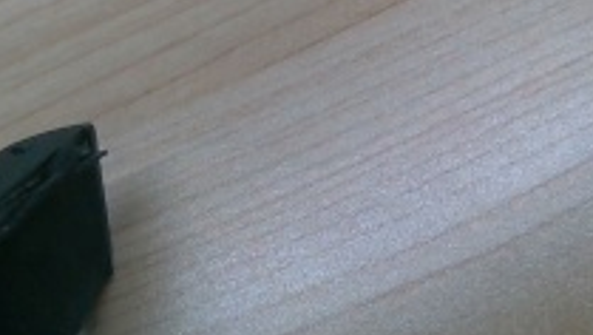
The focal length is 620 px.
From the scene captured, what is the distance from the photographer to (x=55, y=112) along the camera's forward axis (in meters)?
0.112

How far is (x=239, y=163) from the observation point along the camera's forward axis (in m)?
0.106

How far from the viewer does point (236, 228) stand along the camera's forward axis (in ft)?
0.336

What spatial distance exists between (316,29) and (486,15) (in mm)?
32

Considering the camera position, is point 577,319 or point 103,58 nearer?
point 577,319

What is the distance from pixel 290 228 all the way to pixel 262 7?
4.3cm

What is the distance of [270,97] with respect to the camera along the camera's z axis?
11.0cm

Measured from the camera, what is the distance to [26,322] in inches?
2.87

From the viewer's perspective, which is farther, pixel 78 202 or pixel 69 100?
pixel 69 100

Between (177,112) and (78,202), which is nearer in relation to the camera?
(78,202)

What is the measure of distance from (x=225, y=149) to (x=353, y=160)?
22mm

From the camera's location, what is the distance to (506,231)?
98 mm

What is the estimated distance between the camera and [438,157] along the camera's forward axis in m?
0.103

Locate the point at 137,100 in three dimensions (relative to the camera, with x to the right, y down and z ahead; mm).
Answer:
(-28, -12, 112)

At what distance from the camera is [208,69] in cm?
11.3

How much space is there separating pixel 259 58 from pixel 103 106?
0.095ft

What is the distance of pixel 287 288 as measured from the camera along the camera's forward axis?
0.324 feet

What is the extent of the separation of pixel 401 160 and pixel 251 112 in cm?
2.8

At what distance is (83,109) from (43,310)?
46 millimetres

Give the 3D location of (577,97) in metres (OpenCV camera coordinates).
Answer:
(0.050, -0.012, 0.105)

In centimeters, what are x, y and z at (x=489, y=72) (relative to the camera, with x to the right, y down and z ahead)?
(3.5, -1.7, 10.8)
